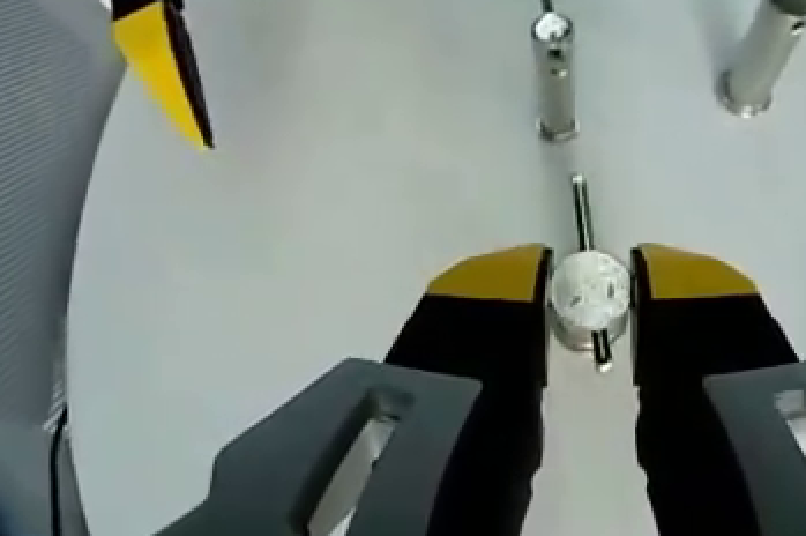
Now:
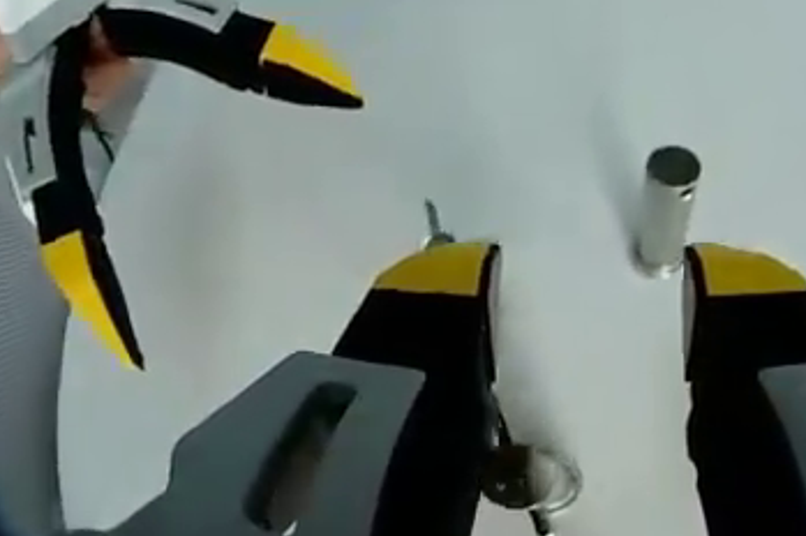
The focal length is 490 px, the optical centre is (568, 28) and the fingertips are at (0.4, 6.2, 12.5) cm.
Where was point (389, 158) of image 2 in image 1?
out of view
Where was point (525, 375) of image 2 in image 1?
[607, 182]
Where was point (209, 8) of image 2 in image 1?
out of view
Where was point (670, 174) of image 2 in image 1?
[789, 1]
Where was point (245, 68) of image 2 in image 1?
out of view
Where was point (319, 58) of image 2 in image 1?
out of view
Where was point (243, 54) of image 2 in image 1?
out of view
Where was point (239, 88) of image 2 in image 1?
out of view
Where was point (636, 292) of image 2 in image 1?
[721, 129]
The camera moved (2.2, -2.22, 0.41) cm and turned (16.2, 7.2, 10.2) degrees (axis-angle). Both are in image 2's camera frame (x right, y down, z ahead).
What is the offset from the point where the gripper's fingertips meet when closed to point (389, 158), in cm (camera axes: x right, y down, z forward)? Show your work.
In image 1: out of view, so can't triangulate
Estimated depth ≈ 25.4 cm
Right of the camera ≈ -10.0 cm
Down from the camera ≈ 7.2 cm
From the fingertips = (right, down, depth) - fingertips = (-10.0, 7.2, 25.4) - (0.4, 6.2, 12.5) = (-10.4, 1.0, 12.9) cm
Would the fingertips close on that exact spot? no
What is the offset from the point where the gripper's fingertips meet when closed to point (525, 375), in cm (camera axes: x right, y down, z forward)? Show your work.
In image 1: (607, 182)
Lens distortion: too large to triangulate
Estimated depth ≈ 15.5 cm
Right of the camera ≈ -1.7 cm
Down from the camera ≈ 13.5 cm
From the fingertips = (right, down, depth) - fingertips = (-1.7, 13.5, 15.5) - (0.4, 6.2, 12.5) = (-2.1, 7.3, 3.0) cm
Would the fingertips close on that exact spot? no
